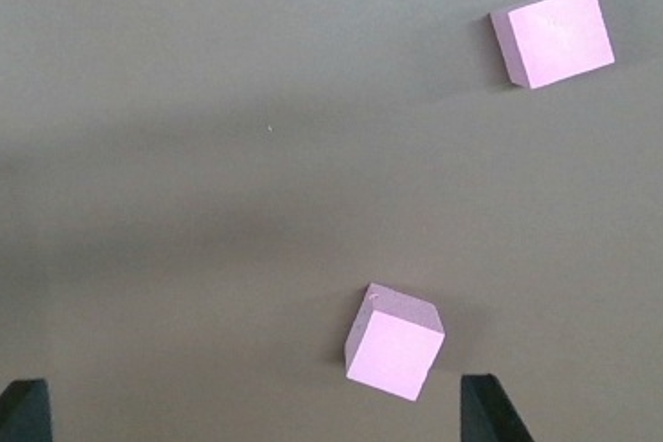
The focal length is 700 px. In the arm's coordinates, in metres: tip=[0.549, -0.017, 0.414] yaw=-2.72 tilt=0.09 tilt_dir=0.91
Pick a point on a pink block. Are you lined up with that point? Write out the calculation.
Pink block: pixel (397, 331)
Going straight down, the gripper lands at: (323, 124)
Error right in the image ≈ 0.058 m
Error up in the image ≈ -0.152 m
Image right, in the arm's axes = (cos(yaw), sin(yaw)) = (cos(-2.72), sin(-2.72)) = (-0.912, -0.409)
Image up, in the arm's axes = (-sin(yaw), cos(yaw)) = (0.409, -0.912)
Move = error right · image right + error up · image up = 0.058 · (-0.912, -0.409) + (-0.152) · (0.409, -0.912) = (-0.115, 0.115) m
Goal = tip + move = (0.549, -0.017) + (-0.115, 0.115) = (0.434, 0.098) m
Length of the move = √((-0.115)² + 0.115²) = 0.163 m
Lined up (within 0.02 m)? 0.163 ≥ 0.02, so no
